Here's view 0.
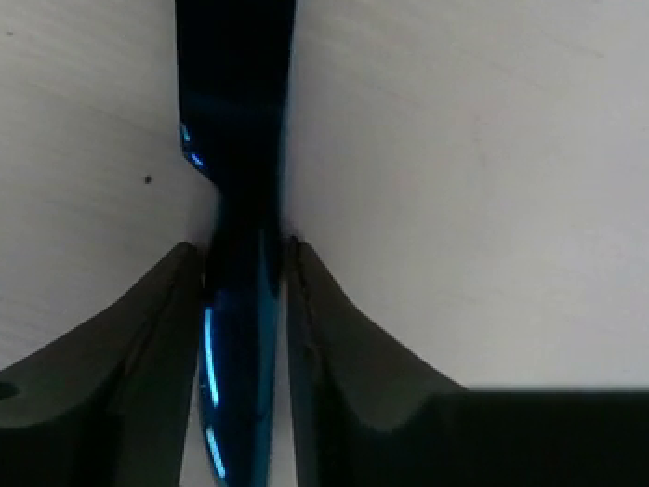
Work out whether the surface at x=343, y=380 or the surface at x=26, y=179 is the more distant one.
surface at x=26, y=179

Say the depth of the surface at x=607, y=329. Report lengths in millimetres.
164

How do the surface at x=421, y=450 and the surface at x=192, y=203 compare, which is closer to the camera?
surface at x=421, y=450

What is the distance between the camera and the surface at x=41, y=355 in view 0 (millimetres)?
88

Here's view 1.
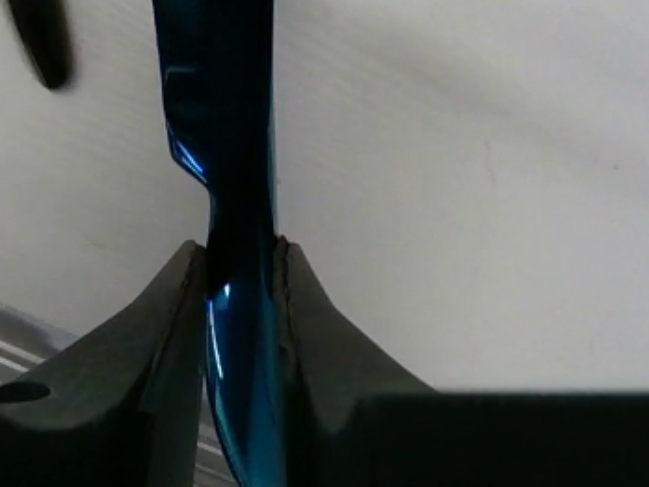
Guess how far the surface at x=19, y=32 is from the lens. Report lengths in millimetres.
197

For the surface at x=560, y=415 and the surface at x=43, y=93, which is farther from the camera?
surface at x=43, y=93

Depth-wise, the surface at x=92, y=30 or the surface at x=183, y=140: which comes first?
surface at x=183, y=140

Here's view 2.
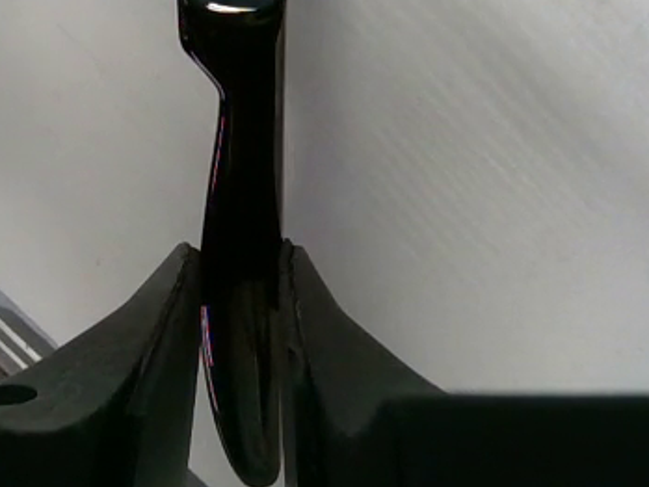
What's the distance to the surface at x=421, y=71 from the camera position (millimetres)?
193

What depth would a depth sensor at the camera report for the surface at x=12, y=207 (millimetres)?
239

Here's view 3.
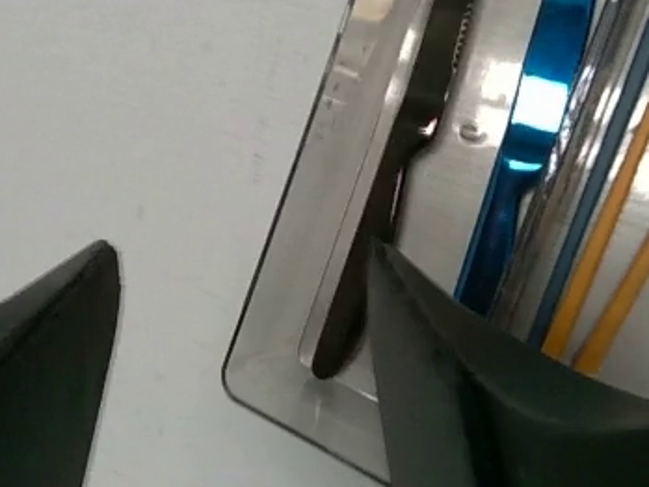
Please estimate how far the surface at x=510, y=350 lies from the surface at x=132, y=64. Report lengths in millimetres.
288

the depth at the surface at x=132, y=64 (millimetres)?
339

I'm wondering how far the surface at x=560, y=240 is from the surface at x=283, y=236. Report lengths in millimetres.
109

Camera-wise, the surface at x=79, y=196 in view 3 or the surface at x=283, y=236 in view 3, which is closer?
surface at x=283, y=236 in view 3

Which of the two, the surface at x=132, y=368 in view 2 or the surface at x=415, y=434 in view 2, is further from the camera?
surface at x=132, y=368 in view 2

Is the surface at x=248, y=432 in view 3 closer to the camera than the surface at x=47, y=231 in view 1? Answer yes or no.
no

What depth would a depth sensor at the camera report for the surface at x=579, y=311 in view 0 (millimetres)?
161

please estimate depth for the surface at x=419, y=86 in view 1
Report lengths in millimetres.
209

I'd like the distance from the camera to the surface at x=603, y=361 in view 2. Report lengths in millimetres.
216

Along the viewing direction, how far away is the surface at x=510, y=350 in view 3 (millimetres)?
94

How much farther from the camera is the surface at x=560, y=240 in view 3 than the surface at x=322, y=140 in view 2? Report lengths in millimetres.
61

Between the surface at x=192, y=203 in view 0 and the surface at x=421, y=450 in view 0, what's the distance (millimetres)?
104

